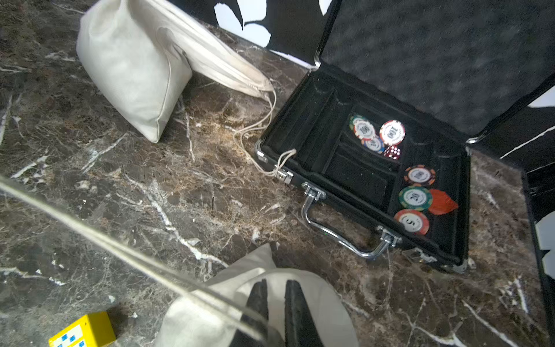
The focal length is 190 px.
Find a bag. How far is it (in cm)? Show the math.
Pixel: (143, 44)
Edges: (125, 118), (201, 24)
Apparent size = √((201 - 125)² + (118 - 24)²) = 121 px
Real size ≈ 14.9 cm
Distance from the camera = focal length × real size / apparent size = 190 × 14.9 / 121 = 23.4 cm
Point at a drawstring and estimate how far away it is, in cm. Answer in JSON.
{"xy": [255, 127], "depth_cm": 32.2}
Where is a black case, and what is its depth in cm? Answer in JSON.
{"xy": [425, 64], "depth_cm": 29.4}
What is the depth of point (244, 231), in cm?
24.9
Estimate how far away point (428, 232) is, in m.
0.256
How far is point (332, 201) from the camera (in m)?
0.255
